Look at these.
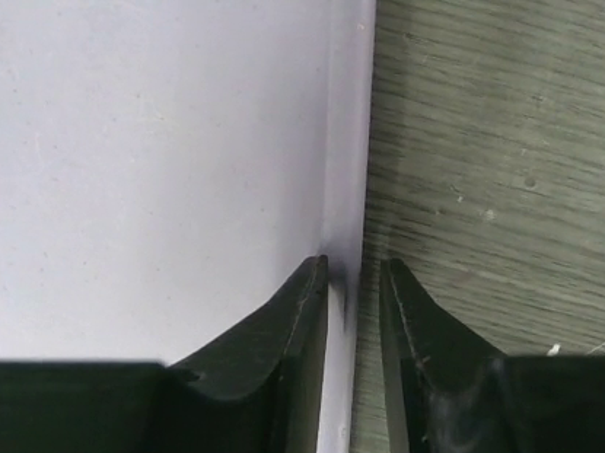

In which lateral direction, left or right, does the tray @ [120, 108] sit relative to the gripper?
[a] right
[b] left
[b]

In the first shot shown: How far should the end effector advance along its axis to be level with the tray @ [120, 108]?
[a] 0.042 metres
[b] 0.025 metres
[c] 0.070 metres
[b]

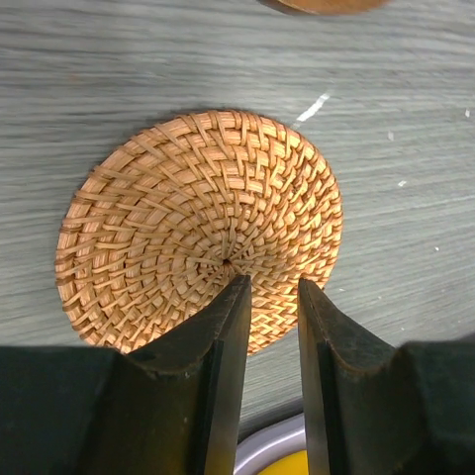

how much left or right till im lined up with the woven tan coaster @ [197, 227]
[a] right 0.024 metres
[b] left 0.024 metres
[b]

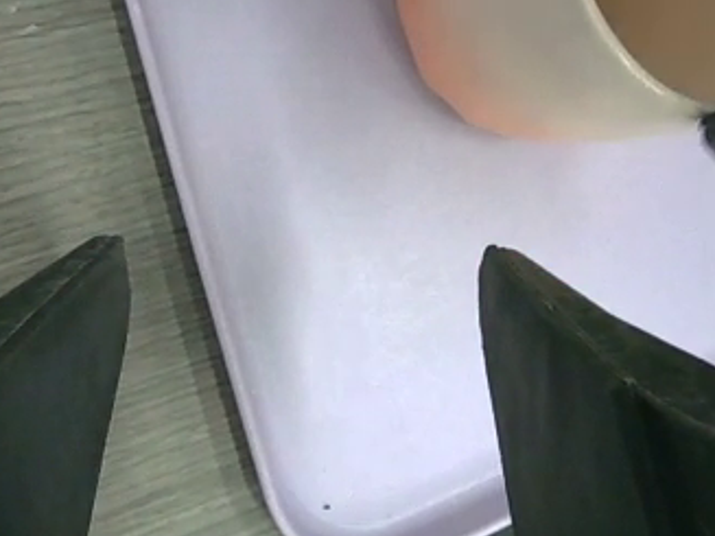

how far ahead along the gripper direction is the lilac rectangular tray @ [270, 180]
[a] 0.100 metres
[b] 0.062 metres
[b]

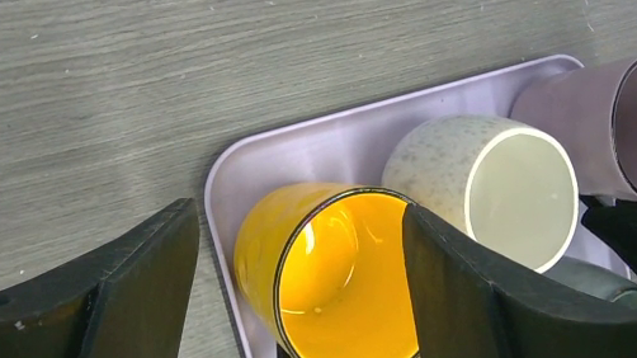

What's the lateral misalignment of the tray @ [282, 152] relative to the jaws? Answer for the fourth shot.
Left 0.012 metres.

